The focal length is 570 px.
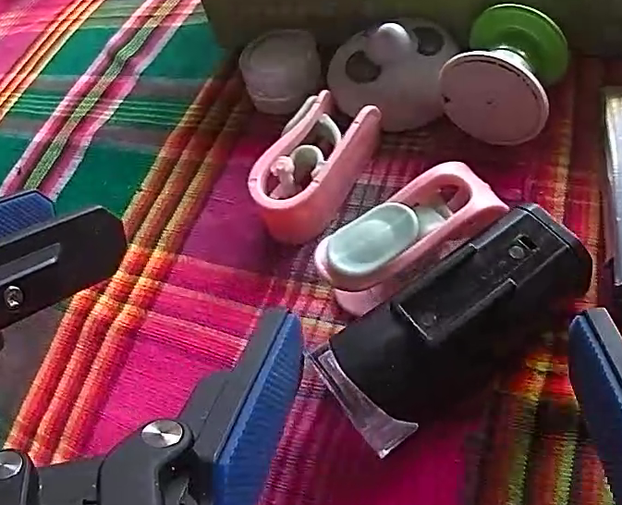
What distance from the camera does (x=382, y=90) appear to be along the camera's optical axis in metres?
0.170

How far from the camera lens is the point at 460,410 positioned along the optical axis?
0.125 m

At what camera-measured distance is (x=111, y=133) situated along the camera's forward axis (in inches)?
8.38

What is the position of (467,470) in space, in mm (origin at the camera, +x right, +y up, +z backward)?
(32, -49, -117)

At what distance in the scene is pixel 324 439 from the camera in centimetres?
12.9

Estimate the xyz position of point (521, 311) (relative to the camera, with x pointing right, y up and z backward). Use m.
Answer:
(0.045, -0.013, -0.116)

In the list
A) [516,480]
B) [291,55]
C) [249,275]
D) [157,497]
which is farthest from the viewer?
[291,55]

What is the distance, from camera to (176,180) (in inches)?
7.44

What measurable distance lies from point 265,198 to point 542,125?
0.080m

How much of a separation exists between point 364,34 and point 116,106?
11.0 cm

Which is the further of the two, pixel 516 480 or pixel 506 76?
pixel 506 76

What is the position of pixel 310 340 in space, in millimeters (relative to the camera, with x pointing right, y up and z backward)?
(-1, -22, -144)

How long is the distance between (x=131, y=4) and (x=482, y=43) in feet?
0.658

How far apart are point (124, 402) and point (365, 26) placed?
14.8cm

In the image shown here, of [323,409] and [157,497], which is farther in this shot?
[323,409]

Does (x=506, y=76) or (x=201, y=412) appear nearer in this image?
(x=201, y=412)

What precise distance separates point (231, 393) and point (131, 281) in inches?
3.44

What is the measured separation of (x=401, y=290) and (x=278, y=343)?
2.9cm

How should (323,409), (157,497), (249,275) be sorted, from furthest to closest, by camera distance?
(249,275), (323,409), (157,497)

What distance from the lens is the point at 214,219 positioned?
0.175m

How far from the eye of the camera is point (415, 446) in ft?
0.403

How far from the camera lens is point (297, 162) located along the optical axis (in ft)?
0.534

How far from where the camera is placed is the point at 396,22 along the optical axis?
179mm
